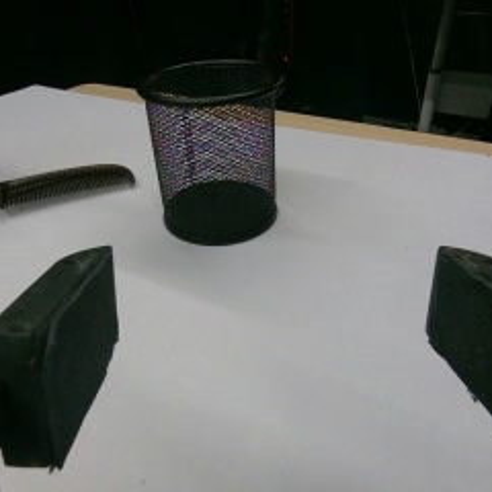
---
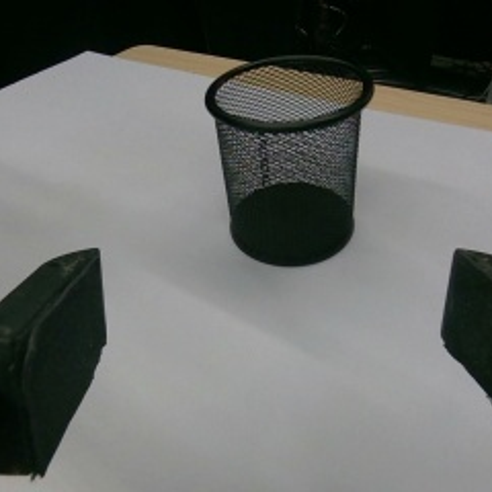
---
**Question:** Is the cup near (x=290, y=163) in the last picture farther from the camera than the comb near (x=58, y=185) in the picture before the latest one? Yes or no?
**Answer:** no

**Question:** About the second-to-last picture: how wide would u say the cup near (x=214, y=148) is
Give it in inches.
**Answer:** approx. 2.9 inches

